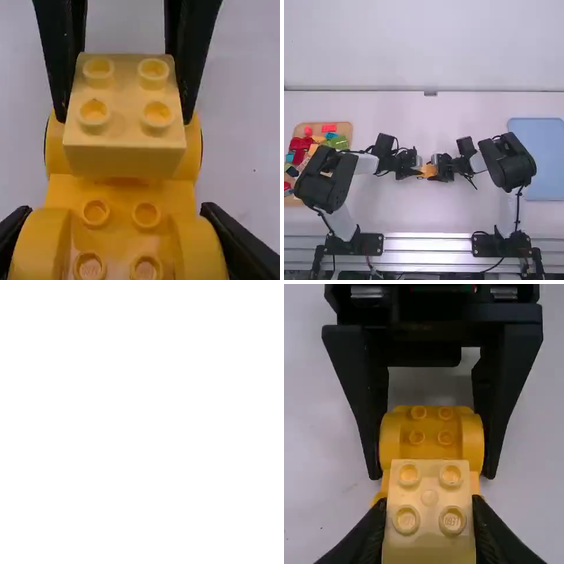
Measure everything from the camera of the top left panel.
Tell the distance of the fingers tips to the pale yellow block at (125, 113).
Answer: 4.3 centimetres
